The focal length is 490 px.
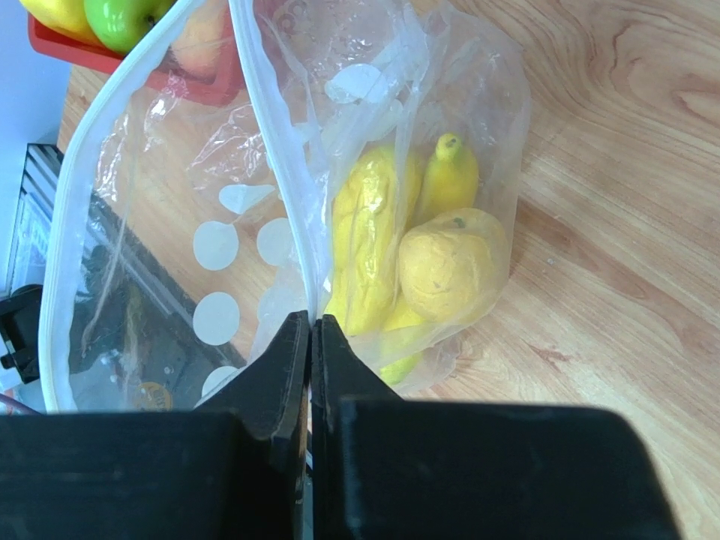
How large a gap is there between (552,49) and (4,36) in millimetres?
599

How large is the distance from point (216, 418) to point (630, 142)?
0.970 ft

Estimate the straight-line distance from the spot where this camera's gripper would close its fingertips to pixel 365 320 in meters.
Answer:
0.042

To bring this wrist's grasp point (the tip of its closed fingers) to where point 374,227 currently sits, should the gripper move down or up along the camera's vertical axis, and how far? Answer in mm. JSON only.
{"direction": "up", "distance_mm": 32}

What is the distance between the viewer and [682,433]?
0.940 feet

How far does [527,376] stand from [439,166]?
184mm

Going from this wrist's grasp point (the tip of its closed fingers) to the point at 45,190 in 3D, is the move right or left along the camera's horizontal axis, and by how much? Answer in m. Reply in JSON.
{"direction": "left", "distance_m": 0.418}

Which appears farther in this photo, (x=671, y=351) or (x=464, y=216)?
(x=671, y=351)

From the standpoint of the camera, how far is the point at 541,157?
29.9 cm

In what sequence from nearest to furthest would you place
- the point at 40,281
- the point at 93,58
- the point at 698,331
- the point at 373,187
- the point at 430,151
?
1. the point at 373,187
2. the point at 430,151
3. the point at 698,331
4. the point at 93,58
5. the point at 40,281

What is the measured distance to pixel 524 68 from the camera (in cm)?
29.4

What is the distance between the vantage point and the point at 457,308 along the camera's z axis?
0.630ft

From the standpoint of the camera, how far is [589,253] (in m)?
0.294

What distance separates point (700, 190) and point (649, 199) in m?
0.021

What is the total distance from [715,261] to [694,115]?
0.074 meters

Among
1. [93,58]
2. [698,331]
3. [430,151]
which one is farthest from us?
[93,58]

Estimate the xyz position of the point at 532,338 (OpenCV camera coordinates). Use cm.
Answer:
(10.9, 4.4, 32.0)

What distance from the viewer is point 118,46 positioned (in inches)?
15.42

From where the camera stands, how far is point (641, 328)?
0.288 metres

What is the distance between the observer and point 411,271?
0.606ft

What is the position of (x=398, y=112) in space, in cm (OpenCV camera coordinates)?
(1.5, -6.2, 19.3)

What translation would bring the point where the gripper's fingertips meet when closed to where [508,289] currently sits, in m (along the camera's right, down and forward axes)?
(0.111, -0.004, 0.173)

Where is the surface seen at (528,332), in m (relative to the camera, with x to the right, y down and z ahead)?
(0.106, 0.040, 0.321)

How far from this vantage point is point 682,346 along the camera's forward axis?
0.279 metres

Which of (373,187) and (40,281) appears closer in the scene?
(373,187)

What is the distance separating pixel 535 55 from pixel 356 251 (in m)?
0.192
